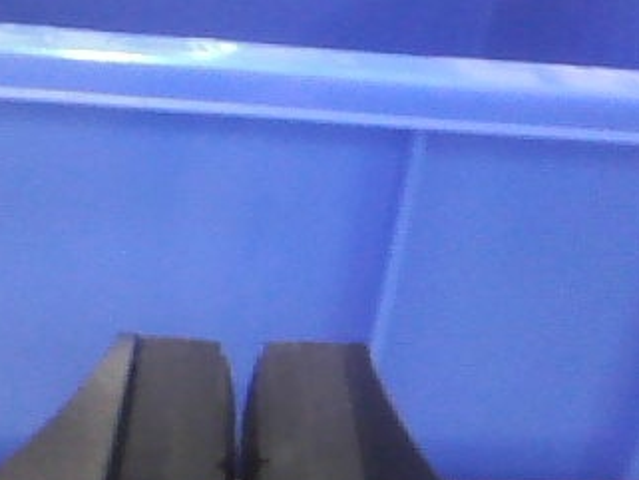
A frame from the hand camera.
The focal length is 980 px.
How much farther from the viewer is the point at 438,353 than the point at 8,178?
55 mm
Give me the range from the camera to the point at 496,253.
304 mm
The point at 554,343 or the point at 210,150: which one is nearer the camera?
the point at 210,150
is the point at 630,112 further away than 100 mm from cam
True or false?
true
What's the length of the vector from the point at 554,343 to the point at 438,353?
37 mm
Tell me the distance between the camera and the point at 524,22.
549 mm
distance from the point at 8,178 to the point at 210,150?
58 mm
